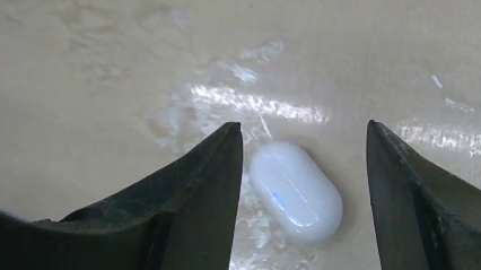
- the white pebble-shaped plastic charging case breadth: 38 millimetres
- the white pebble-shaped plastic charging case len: 65 millimetres
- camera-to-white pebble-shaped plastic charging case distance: 258 millimetres
